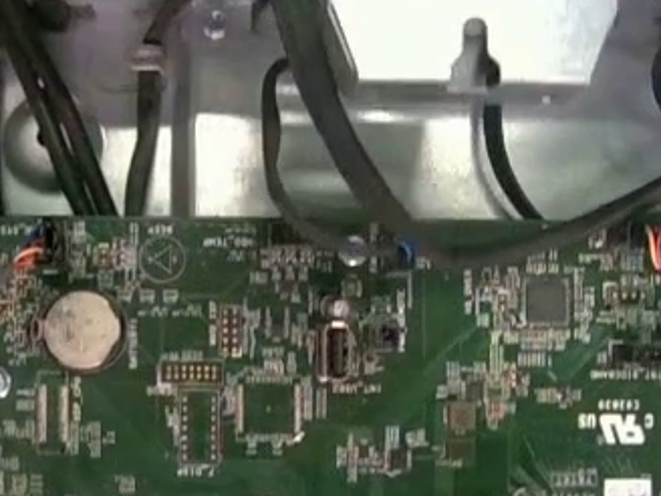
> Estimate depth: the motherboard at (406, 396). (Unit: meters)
Close to 0.215 m.
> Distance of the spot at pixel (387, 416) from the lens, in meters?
0.214 m.
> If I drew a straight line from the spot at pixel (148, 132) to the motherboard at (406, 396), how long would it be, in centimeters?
About 10.4 cm, straight-line.
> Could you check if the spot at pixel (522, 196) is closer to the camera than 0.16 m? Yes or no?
No
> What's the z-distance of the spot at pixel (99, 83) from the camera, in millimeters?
Estimated at 233 mm.
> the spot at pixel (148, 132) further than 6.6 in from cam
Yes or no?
Yes
